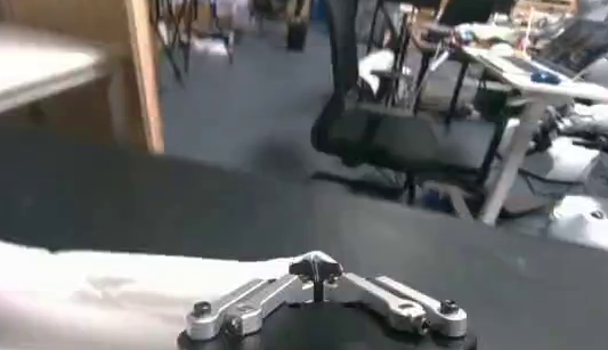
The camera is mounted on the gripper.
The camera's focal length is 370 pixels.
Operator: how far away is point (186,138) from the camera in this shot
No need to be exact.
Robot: The camera is separated from point (186,138) by 2.5 m.
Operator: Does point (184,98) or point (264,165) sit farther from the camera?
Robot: Depth comparison of point (184,98) and point (264,165): the farther is point (184,98).
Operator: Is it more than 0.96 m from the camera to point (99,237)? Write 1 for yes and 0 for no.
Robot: 0
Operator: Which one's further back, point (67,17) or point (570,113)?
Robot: Between point (67,17) and point (570,113), the one lying at greater depth is point (570,113).
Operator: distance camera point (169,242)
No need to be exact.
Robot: Relative to the camera, point (169,242) sits at a depth of 0.4 m.
